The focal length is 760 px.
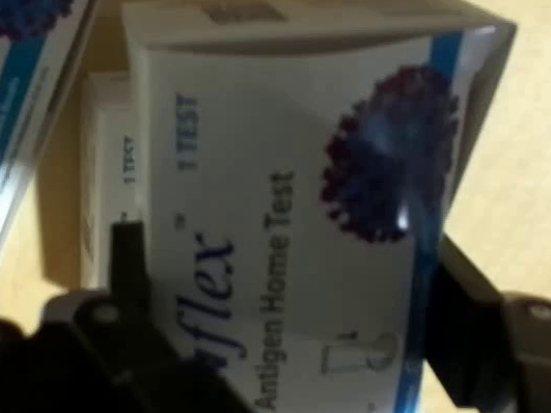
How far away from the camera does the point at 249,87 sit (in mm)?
133

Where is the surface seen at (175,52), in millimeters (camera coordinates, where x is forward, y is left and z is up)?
(129, 17, 26)

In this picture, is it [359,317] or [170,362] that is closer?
[170,362]

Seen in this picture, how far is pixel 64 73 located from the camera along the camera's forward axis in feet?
0.574

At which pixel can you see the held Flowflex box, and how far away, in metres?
(299, 223), 0.148 metres

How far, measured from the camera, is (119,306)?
0.403ft

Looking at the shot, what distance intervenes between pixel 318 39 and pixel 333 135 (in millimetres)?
17

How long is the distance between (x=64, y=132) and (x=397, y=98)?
0.110 m

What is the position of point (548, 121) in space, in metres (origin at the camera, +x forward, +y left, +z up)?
(0.275, -0.089, 0.029)

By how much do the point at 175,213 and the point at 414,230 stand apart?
1.81 inches

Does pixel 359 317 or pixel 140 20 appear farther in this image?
pixel 359 317

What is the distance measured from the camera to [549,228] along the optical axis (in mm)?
301

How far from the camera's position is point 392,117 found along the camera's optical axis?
0.462 ft

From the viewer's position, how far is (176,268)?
14.9 centimetres

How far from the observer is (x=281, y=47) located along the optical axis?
0.132 metres

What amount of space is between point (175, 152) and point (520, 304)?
63mm

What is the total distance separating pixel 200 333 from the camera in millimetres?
157

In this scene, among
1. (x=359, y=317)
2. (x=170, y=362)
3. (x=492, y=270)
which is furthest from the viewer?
(x=492, y=270)
